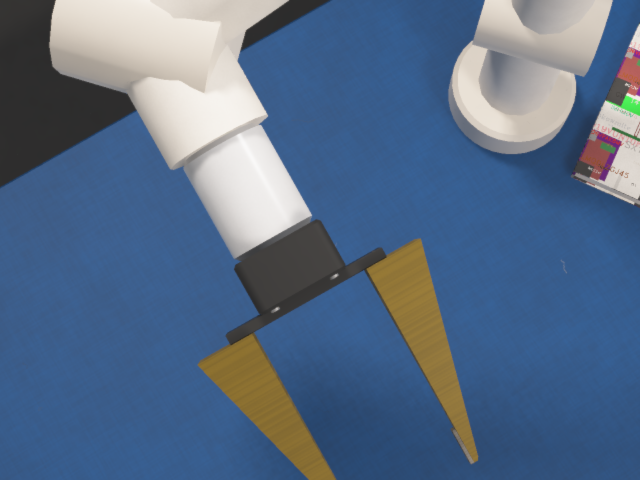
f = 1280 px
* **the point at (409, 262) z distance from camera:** 65 cm
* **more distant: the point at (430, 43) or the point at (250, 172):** The point at (430, 43)
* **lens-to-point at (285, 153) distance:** 104 cm
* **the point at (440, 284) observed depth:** 101 cm
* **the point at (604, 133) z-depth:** 103 cm
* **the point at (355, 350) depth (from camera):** 99 cm
